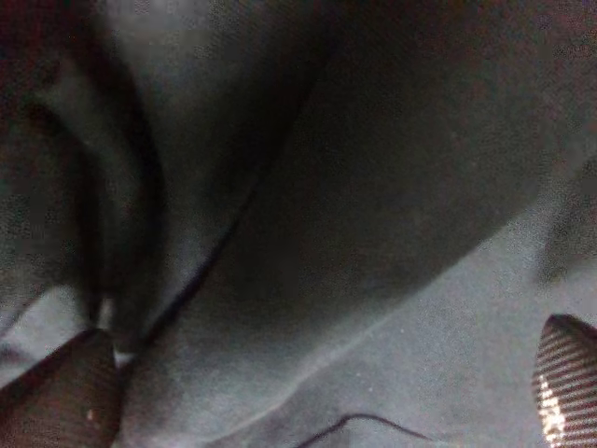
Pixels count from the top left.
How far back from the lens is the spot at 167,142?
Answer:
11.3 centimeters
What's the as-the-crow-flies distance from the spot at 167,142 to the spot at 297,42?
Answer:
3.2 centimeters
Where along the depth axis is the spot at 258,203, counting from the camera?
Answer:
11.9 centimeters
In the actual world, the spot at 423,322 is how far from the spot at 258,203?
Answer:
6.0 centimeters
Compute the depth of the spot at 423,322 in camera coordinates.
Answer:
15.1 centimeters
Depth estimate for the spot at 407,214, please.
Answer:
11.4 centimeters
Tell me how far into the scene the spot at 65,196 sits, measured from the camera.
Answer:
11.7 centimeters
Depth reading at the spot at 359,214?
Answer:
11.3 centimeters
